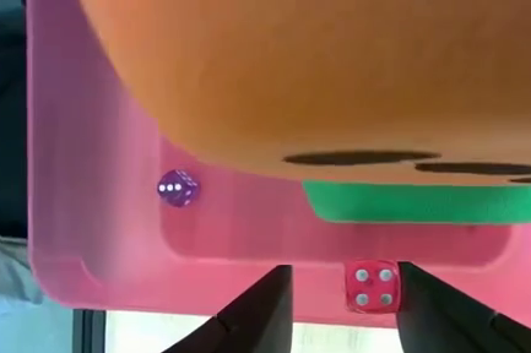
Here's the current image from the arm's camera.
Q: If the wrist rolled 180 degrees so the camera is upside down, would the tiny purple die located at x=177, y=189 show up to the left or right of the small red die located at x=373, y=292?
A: Right.
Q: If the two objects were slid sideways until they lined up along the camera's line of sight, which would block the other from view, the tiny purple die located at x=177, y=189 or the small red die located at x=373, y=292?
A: The small red die.
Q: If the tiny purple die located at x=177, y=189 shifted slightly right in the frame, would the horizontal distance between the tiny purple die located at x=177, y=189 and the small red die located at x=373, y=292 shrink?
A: Yes.
